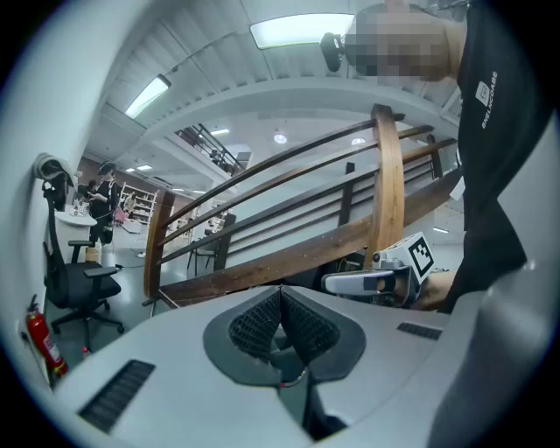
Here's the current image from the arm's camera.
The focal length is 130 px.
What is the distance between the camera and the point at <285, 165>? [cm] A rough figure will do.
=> 281
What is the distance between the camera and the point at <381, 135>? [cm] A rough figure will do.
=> 75
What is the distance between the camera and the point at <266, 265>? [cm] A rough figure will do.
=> 98
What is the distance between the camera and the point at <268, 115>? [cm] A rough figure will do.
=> 390
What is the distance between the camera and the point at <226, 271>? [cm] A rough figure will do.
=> 106
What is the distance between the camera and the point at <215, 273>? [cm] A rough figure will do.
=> 108
